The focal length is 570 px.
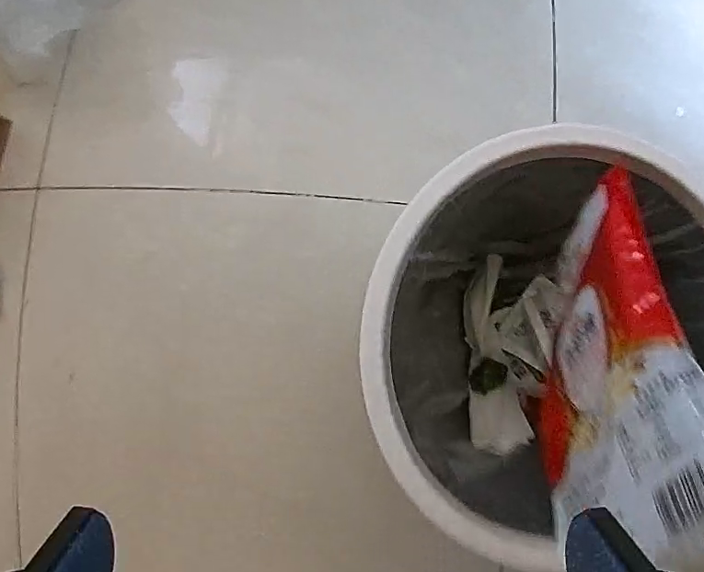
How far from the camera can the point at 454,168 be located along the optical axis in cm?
28.6

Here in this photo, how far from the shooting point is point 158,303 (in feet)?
1.853

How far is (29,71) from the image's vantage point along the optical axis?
58.0cm

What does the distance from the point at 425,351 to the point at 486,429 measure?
4.07 inches

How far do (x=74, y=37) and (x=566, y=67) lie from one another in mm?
589

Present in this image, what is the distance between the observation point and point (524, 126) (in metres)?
0.540

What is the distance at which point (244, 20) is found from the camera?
22.82 inches

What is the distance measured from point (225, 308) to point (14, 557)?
0.447 m

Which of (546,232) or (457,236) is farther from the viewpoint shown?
(546,232)

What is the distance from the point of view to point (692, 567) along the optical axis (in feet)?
1.578

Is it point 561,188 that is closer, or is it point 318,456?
point 561,188

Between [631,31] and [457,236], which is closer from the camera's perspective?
[457,236]

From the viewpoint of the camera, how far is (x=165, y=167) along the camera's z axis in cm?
57.6

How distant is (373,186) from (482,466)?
305mm

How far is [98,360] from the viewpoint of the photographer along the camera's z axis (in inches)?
22.32

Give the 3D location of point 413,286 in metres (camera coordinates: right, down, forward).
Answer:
(0.036, 0.000, 0.322)

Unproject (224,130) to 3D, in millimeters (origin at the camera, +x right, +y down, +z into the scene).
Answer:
(-135, -169, 572)
